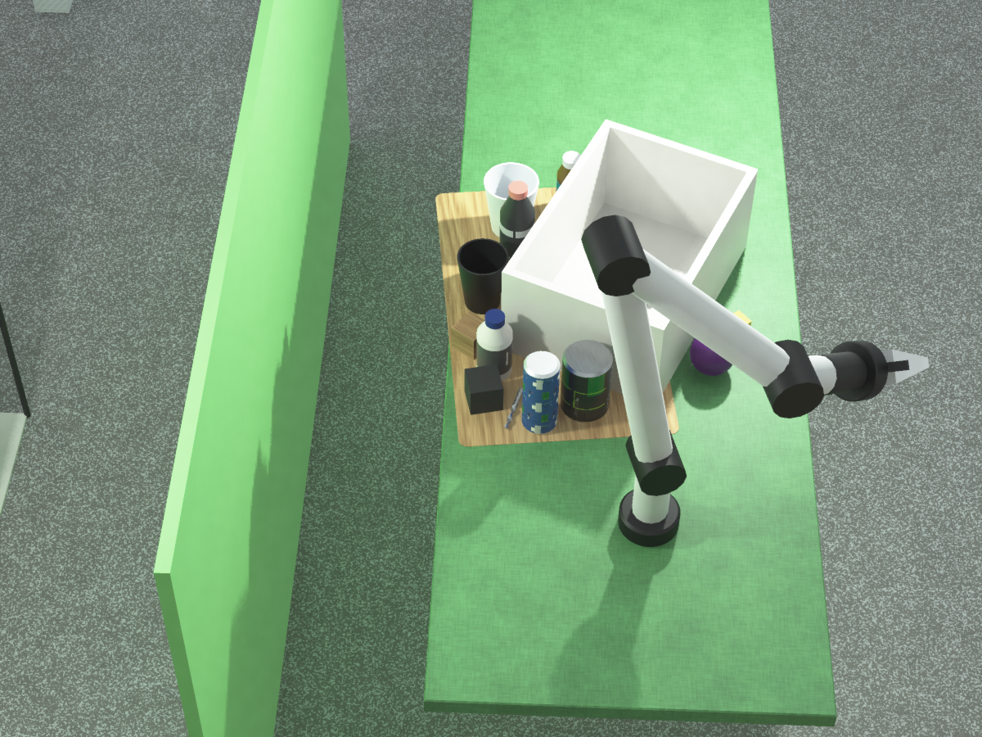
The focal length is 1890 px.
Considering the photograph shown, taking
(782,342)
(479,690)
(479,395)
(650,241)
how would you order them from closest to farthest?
(782,342), (479,690), (479,395), (650,241)

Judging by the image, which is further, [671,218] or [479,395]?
[671,218]

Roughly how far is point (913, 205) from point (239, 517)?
6.632 ft

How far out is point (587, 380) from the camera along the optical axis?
2.756 meters

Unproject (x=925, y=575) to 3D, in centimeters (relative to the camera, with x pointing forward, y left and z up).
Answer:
(358.7, -82.5, -39.2)

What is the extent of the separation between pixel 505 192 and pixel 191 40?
1.771 m

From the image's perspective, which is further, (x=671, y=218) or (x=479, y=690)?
(x=671, y=218)

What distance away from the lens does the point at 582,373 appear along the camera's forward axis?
2.752 meters

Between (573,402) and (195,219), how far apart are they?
1648 mm

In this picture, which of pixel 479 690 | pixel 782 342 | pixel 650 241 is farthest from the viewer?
pixel 650 241

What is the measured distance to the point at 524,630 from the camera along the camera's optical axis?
2.590m

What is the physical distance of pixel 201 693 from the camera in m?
2.561

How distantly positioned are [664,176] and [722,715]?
930 mm

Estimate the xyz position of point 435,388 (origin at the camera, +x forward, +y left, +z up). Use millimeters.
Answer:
(3883, 113, -41)

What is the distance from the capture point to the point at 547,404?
2.763 metres

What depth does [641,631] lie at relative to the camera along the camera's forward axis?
101.96 inches

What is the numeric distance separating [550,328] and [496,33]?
31.96 inches

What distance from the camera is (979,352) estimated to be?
3.962m

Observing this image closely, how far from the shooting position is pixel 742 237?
9.930 feet

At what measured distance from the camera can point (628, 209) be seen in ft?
10.254

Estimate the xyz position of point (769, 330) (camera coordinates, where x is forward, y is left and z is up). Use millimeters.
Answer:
(2960, -436, 60)

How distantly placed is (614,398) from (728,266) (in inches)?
12.40
